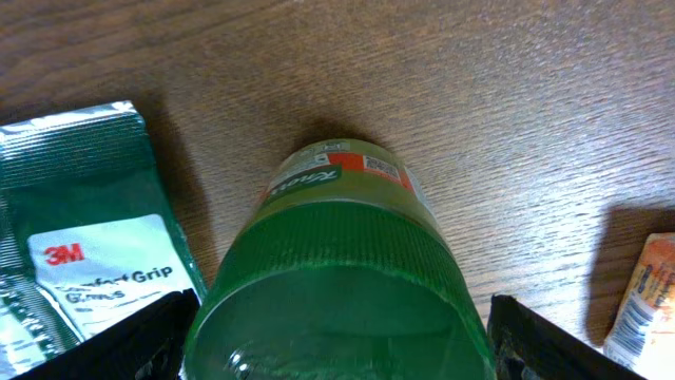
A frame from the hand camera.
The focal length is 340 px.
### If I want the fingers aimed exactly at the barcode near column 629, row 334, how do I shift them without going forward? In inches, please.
right: 5.2 inches and down: 2.0 inches

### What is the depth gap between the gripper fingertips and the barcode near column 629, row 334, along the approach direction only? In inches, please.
~1.6 inches

